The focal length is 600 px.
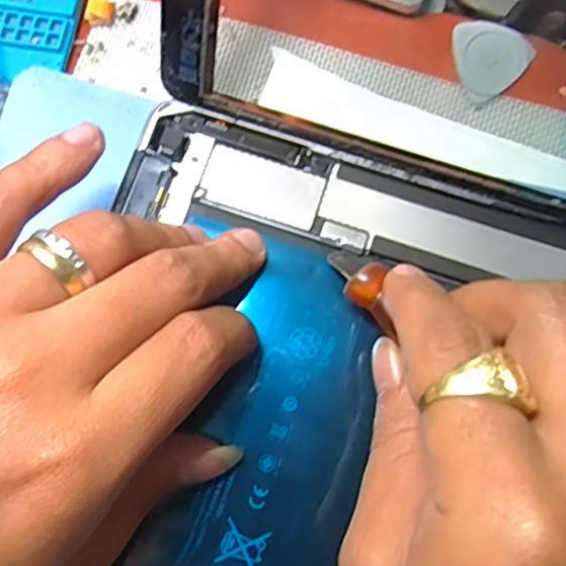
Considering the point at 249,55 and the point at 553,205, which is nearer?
the point at 553,205

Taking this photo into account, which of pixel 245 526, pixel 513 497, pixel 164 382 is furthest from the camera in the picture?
pixel 245 526

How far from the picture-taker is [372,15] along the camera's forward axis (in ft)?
0.780

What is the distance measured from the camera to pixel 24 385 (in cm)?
13.4

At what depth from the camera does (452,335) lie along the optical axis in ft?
0.468

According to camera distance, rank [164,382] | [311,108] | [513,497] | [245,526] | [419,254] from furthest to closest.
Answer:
1. [311,108]
2. [419,254]
3. [245,526]
4. [164,382]
5. [513,497]

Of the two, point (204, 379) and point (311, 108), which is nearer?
point (204, 379)

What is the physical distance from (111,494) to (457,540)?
0.257ft

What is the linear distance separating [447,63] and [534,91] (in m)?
0.035

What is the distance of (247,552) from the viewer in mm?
187

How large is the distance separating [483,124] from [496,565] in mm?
168

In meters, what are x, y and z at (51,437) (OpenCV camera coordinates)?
(-0.051, 0.034, 0.130)

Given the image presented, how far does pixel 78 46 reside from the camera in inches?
9.25

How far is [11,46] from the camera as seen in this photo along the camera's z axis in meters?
0.230

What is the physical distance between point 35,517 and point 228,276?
0.085 meters

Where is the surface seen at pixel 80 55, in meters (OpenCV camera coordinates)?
(-0.079, -0.088, 0.235)

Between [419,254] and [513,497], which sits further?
[419,254]

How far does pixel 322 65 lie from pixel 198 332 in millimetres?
131

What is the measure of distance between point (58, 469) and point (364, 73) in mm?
181

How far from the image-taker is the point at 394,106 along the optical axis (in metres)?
0.235

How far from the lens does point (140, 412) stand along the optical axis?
0.463 ft

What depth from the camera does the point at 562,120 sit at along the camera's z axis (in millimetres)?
231

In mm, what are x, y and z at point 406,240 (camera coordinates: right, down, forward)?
(43, -15, 213)
